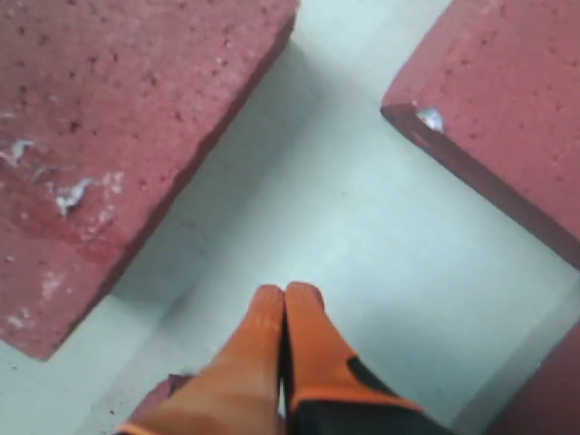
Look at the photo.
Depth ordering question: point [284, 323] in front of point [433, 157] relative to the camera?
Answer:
Yep.
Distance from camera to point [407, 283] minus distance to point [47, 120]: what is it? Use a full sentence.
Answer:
Depth-wise, point [407, 283] exceeds point [47, 120] by 6.7 centimeters.
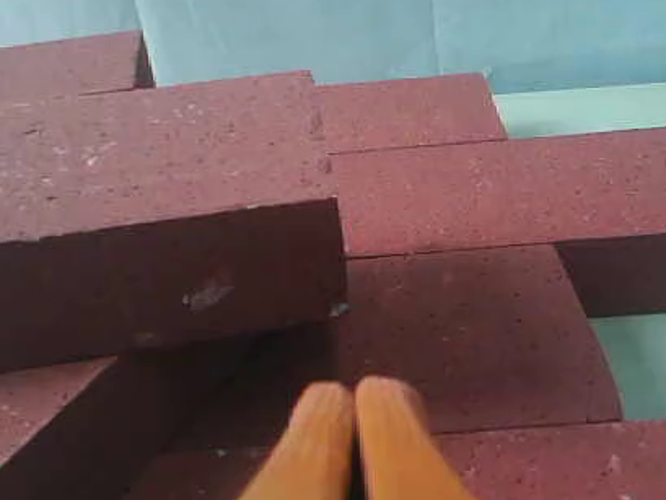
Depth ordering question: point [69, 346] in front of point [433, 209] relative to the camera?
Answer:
Yep.
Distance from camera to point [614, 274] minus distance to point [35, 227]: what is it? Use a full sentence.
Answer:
Depth-wise, point [614, 274] exceeds point [35, 227] by 15.1 centimeters.
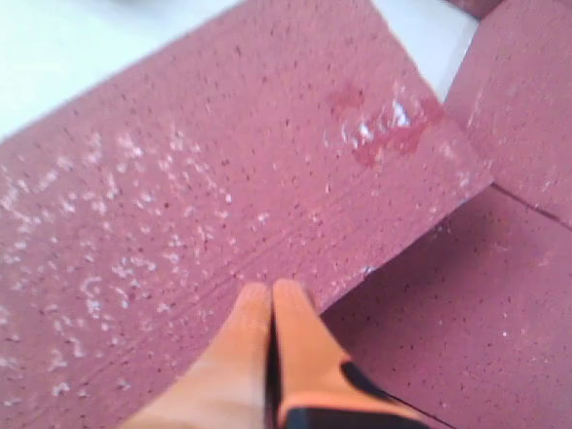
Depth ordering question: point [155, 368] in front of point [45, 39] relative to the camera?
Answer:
Yep.
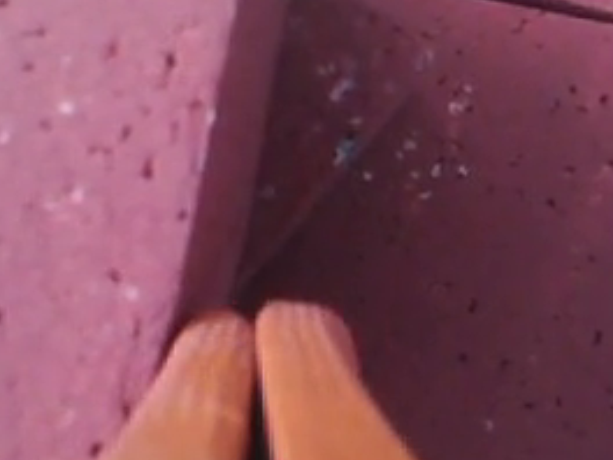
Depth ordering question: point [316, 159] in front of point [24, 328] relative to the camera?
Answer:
Nope.
